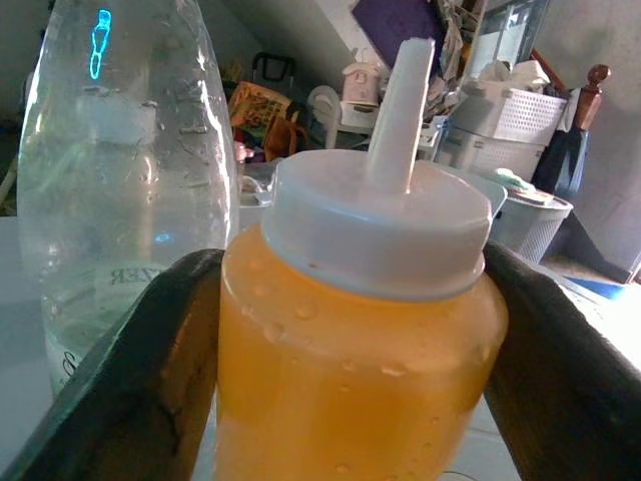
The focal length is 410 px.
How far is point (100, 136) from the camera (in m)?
0.099
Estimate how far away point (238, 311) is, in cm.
6.3
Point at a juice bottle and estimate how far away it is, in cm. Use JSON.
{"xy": [364, 316], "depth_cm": 5.9}
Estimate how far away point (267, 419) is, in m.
0.068
